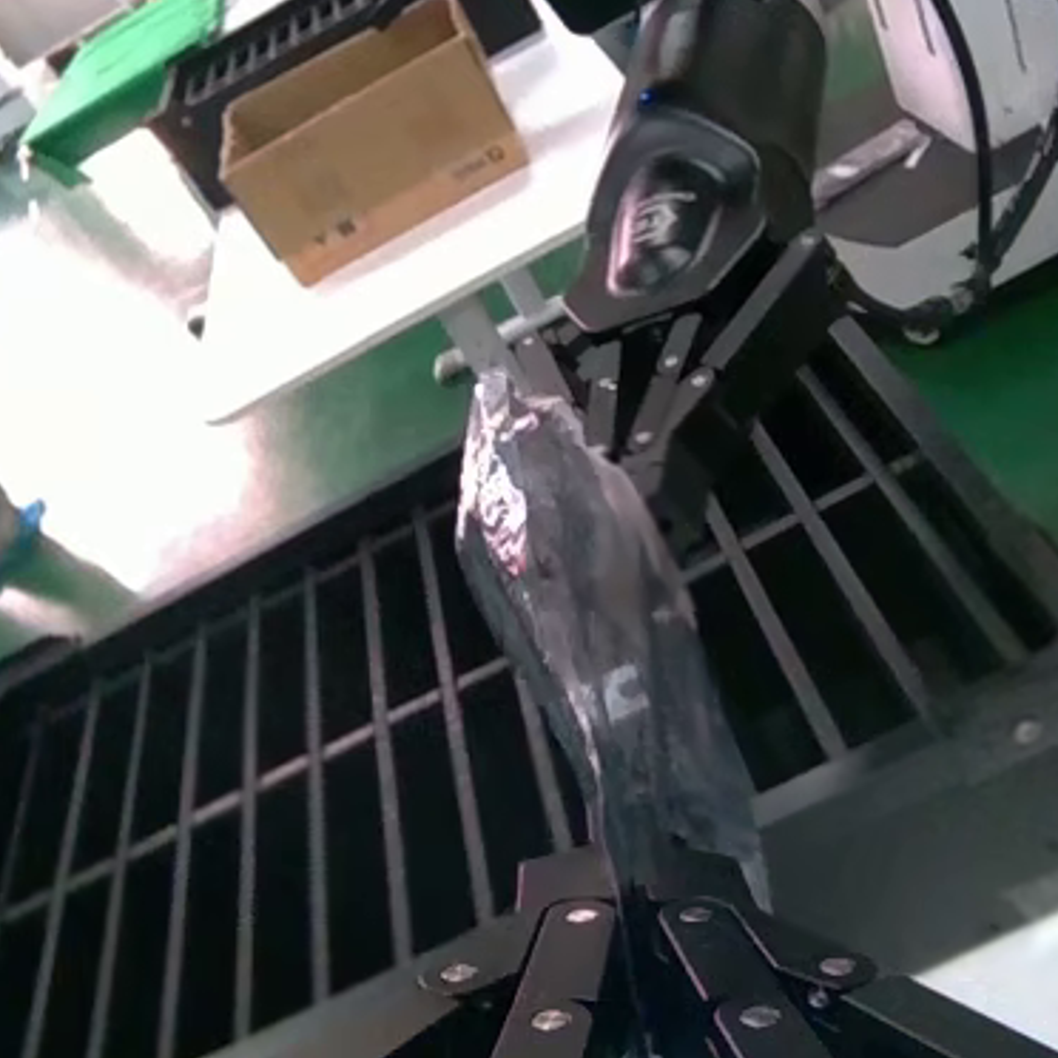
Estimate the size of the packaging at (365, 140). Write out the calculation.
True size ~ 30.3 cm
Edge pixels: (243, 208), (487, 74)
Apparent size = sqrt((487 - 243)**2 + (208 - 74)**2) = 278 px
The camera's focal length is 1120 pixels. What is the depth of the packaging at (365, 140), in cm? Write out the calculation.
Depth = focal length * true size / apparent size = 1120 * 30.3 / 278 = 122.1 cm
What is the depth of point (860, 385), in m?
0.56
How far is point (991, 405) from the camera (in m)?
1.64
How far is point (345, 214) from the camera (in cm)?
125.0
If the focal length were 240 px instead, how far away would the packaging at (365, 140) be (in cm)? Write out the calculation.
Depth = focal length * true size / apparent size = 240 * 30.3 / 278 = 26.2 cm
